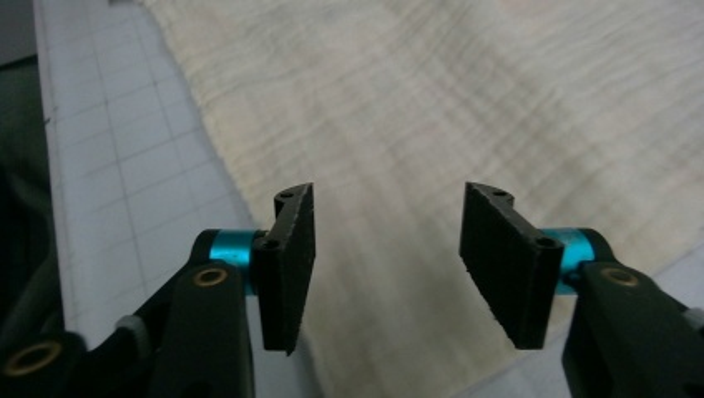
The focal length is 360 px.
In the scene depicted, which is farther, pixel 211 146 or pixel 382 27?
pixel 382 27

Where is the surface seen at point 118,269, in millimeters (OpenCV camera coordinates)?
(-82, 25, 127)

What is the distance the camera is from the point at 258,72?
0.568 ft

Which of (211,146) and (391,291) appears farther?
(211,146)

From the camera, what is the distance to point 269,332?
0.240 ft

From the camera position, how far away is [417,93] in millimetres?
160

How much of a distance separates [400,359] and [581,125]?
11.8 centimetres

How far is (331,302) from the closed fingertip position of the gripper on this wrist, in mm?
30

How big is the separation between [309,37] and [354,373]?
0.156 metres

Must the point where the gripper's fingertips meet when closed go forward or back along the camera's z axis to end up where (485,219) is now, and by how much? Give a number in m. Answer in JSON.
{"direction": "back", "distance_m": 0.027}

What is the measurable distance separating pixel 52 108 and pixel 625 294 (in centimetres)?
22.5

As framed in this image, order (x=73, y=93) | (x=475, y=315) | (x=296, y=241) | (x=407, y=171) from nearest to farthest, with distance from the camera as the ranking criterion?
(x=296, y=241), (x=475, y=315), (x=407, y=171), (x=73, y=93)

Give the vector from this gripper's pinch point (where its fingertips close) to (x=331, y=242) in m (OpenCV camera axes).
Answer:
(-0.016, 0.007, 0.016)

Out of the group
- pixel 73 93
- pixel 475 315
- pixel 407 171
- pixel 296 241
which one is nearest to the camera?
pixel 296 241

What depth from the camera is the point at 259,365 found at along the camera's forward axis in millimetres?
109

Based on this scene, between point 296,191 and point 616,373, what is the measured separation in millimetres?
77

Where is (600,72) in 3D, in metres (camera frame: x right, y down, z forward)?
(0.112, -0.057, 0.160)

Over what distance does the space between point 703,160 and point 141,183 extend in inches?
8.57

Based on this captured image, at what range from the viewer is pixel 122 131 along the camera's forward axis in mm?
159

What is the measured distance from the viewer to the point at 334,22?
0.615 feet

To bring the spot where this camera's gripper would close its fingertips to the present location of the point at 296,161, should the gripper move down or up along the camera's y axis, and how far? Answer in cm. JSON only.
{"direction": "up", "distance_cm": 2.4}

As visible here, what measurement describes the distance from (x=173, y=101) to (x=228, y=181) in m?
0.056

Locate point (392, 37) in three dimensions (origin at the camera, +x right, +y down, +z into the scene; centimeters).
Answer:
(2.1, -8.1, 17.9)

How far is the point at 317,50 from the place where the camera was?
17.8cm

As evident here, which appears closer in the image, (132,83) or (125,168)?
(125,168)

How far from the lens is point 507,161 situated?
140 mm

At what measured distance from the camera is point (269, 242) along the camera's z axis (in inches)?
2.95
